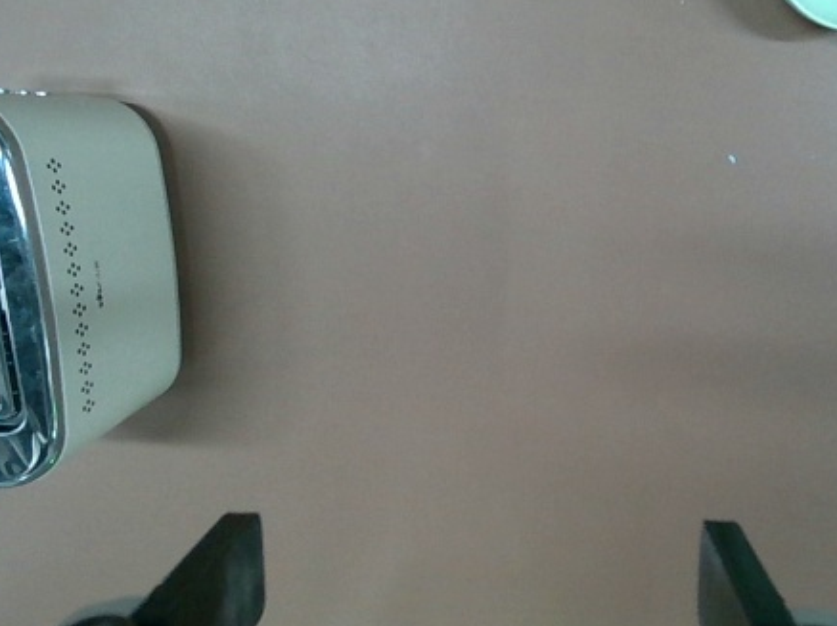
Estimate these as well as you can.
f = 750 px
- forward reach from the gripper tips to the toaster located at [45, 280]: 0.288 m
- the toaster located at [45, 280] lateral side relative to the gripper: left
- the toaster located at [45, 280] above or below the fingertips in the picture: above
